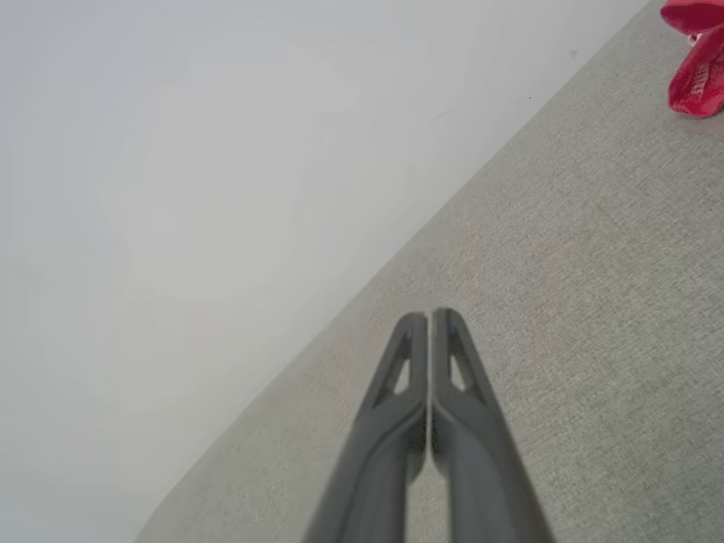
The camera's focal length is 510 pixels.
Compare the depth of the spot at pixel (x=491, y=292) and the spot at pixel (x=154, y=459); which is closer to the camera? The spot at pixel (x=491, y=292) is the nearer one.
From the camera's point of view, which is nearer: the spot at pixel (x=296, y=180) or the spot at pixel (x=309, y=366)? That would be the spot at pixel (x=309, y=366).
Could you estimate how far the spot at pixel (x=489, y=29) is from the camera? Around 55.9 cm.
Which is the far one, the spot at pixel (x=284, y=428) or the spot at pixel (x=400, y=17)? The spot at pixel (x=400, y=17).
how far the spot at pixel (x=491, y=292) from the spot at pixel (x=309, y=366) Somewhere around 21.9 cm.
